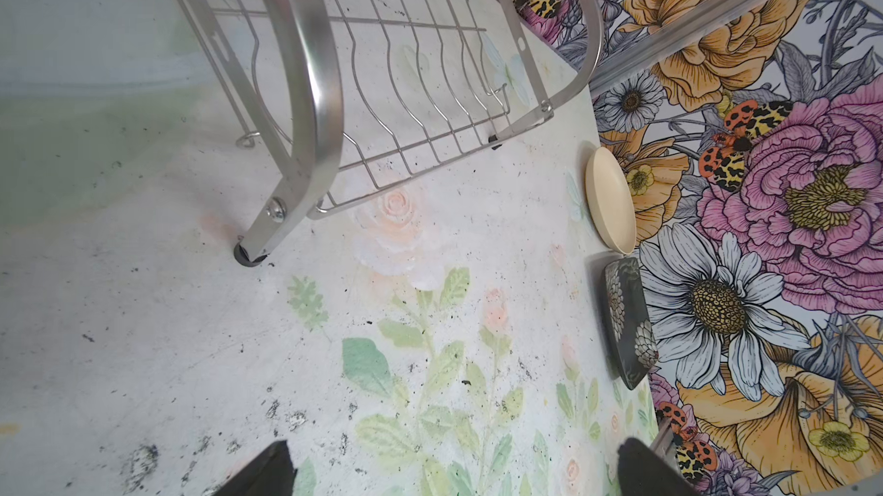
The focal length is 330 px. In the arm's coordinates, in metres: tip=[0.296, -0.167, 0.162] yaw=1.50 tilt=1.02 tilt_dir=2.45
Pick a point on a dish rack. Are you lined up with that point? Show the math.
Dish rack: pixel (408, 32)
Spot straight below the gripper: (279, 422)
Error right in the picture ≈ 0.072 m
Error up in the picture ≈ 0.343 m
Picture right, in the arm's axes = (cos(yaw), sin(yaw)) = (cos(1.50), sin(1.50)) = (0.071, 0.997)
Picture up, in the arm's axes = (-sin(yaw), cos(yaw)) = (-0.997, 0.071)
Move = error right · picture right + error up · picture up = 0.072 · (0.071, 0.997) + 0.343 · (-0.997, 0.071) = (-0.337, 0.096) m
Target = tip + move = (0.296, -0.167) + (-0.337, 0.096) = (-0.041, -0.071) m
Length of the move = √((-0.337)² + 0.096²) = 0.350 m
Lined up (within 0.02 m)? 0.350 ≥ 0.02, so no
